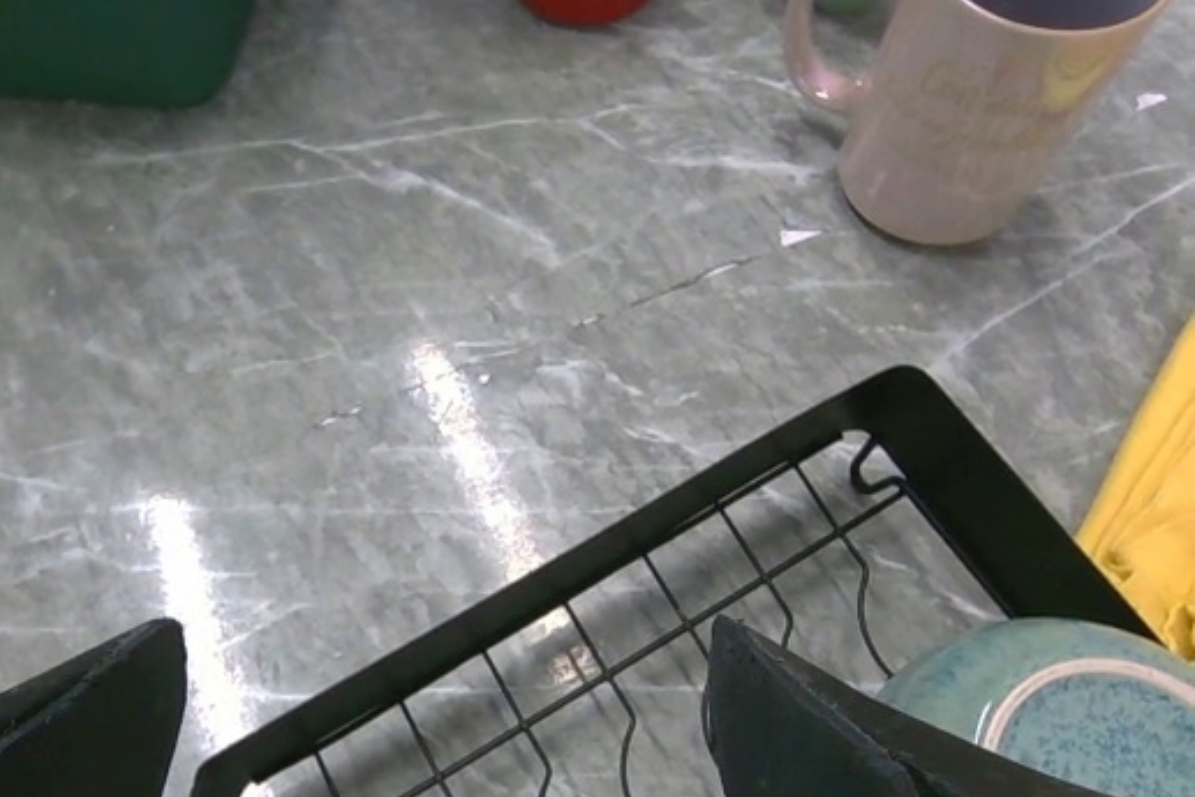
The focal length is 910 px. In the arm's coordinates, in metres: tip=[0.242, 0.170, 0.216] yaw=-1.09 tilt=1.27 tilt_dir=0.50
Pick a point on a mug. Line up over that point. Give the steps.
Mug: pixel (988, 75)
Going straight down, the gripper lands at: (494, 793)
Gap right in the picture ~ 0.185 m
Gap up in the picture ~ 0.243 m
Picture right, in the arm's axes = (cos(yaw), sin(yaw)) = (cos(-1.09), sin(-1.09)) = (0.462, -0.887)
Picture up, in the arm's axes = (-sin(yaw), cos(yaw)) = (0.887, 0.462)
Move = gap right * picture right + gap up * picture up = 0.185 * (0.462, -0.887) + 0.243 * (0.887, 0.462) = (0.301, -0.052) m
Goal = tip + move = (0.242, 0.170) + (0.301, -0.052) = (0.543, 0.118) m
Distance to move = sqrt(0.301**2 + (-0.052)**2) = 0.305 m
Lined up to begin with (within 0.02 m)? 0.305 >= 0.02, so no
